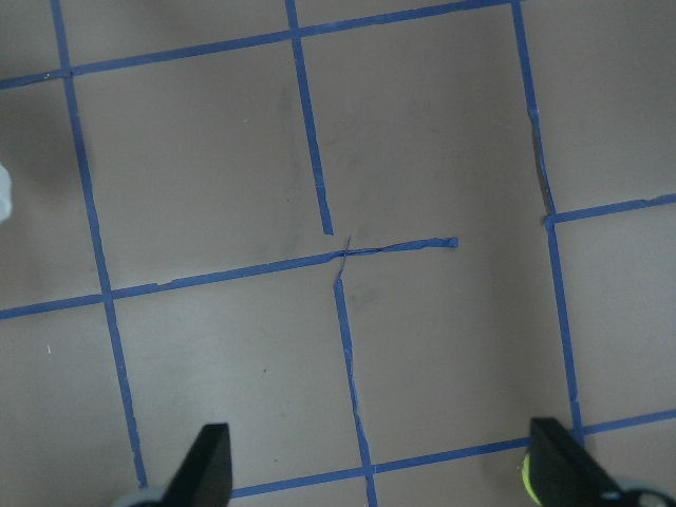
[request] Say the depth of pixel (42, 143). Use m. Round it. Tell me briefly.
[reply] Roughly 0.51 metres from the viewpoint.
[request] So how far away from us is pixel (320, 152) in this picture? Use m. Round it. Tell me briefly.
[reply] 0.52 metres from the camera.
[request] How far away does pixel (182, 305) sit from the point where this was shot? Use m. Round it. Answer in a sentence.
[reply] Pixel (182, 305) sits about 0.53 metres away.
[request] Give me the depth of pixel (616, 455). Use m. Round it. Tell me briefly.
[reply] About 0.55 metres from the camera.
